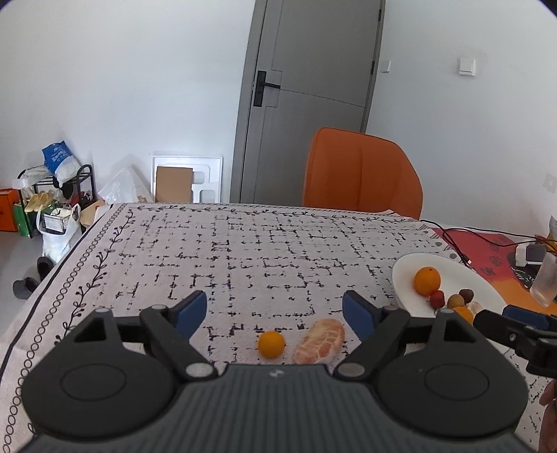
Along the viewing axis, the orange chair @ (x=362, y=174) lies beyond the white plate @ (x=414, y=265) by 484 millimetres.
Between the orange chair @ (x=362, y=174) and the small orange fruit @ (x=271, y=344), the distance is 733 millimetres.
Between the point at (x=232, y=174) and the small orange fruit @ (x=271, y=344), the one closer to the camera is the small orange fruit @ (x=271, y=344).
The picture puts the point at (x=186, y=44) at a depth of 1194 millimetres.
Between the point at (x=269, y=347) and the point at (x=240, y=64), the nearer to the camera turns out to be the point at (x=269, y=347).
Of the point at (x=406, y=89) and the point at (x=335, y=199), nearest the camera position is the point at (x=335, y=199).
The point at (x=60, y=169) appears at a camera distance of 1170 millimetres.
